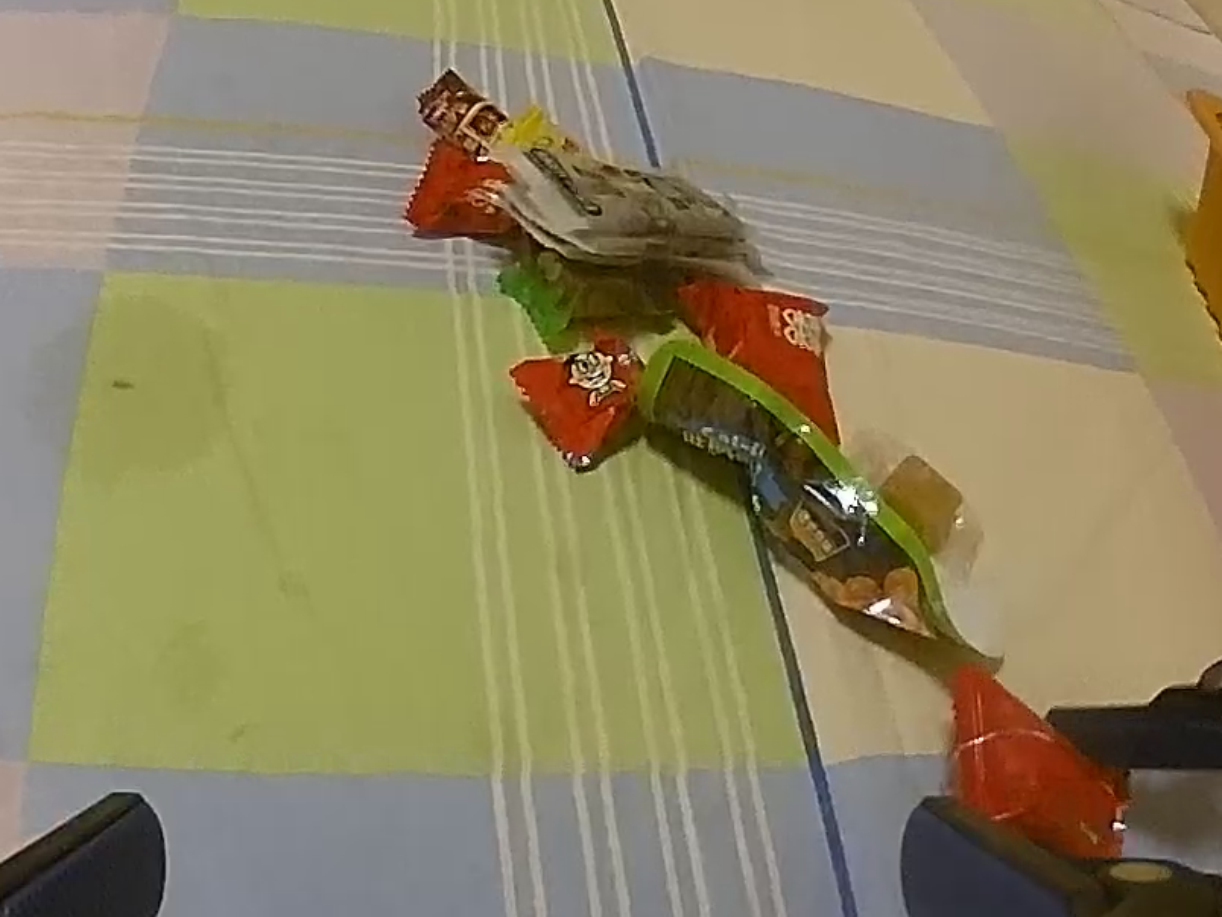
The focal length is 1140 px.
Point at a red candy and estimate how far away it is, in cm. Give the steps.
Location: (578, 393)
Edges: (540, 425), (636, 360)
Size in pixels = √((636 − 540)² + (425 − 360)²) = 116 px
Physical size ≈ 3.1 cm
Depth = focal length × physical size / size in pixels = 1140 × 3.1 / 116 = 30.5 cm
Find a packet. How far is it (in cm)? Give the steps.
Location: (856, 551)
Edges: (659, 348), (948, 642)
Size in pixels = √((948 − 659)² + (642 − 348)²) = 412 px
Physical size ≈ 10.2 cm
Depth = focal length × physical size / size in pixels = 1140 × 10.2 / 412 = 28.2 cm
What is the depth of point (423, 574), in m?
0.271
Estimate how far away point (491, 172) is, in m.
0.341
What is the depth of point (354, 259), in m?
0.330
